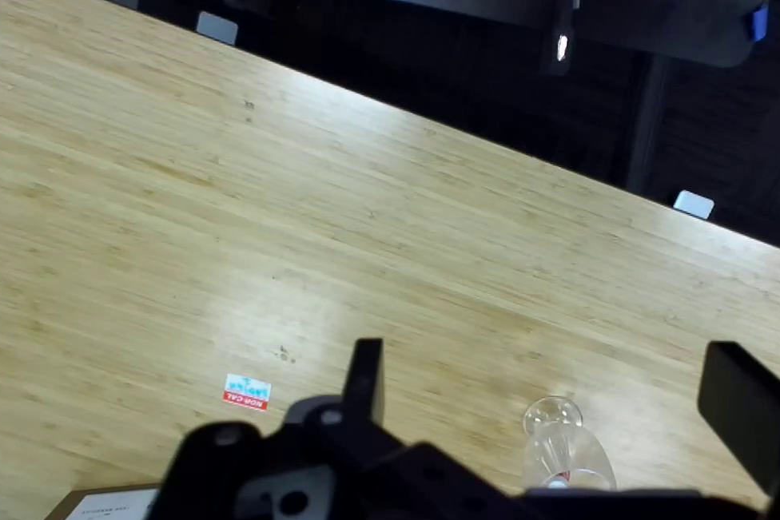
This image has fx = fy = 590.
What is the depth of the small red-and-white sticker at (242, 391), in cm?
68.4
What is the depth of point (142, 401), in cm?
68.2
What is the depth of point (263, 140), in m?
0.570
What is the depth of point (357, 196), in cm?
58.5
